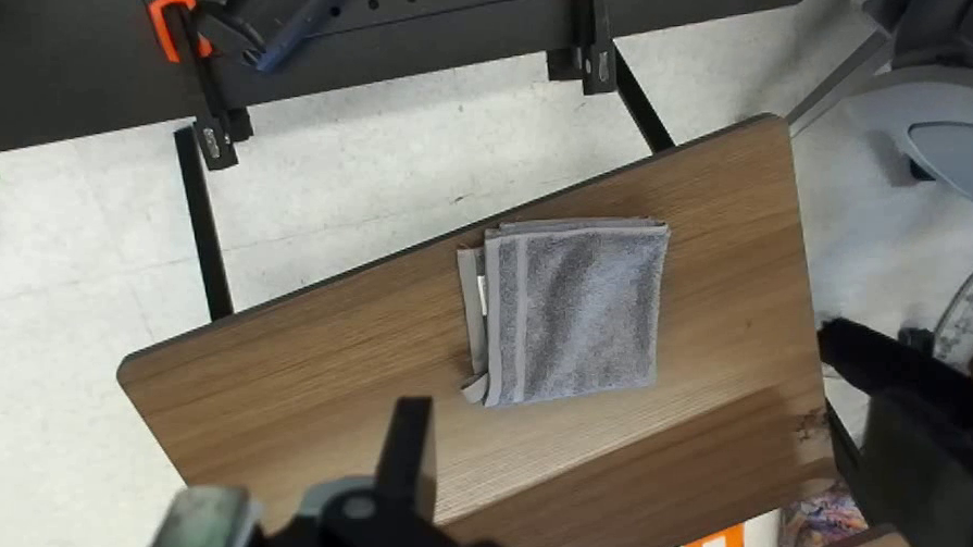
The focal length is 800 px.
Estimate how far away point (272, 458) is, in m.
0.771
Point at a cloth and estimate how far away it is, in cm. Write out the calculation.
Location: (564, 296)
Endpoints: (466, 316), (658, 307)
Apparent span = √((658 − 466)² + (316 − 307)²) = 192 px
Actual span ≈ 18.4 cm
Depth = focal length × actual span ÷ apparent span = 800 × 18.4 ÷ 192 = 76.7 cm
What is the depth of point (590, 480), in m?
0.863
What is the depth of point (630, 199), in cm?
72.7
